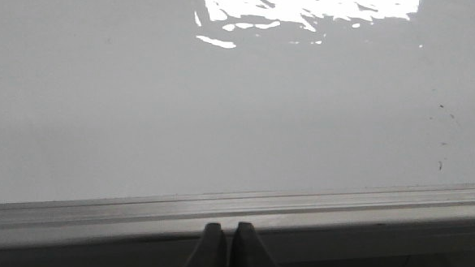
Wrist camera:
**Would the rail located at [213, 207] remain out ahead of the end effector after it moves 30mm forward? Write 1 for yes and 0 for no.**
1

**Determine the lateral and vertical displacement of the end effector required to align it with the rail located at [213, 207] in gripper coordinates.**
left by 6mm; down by 22mm

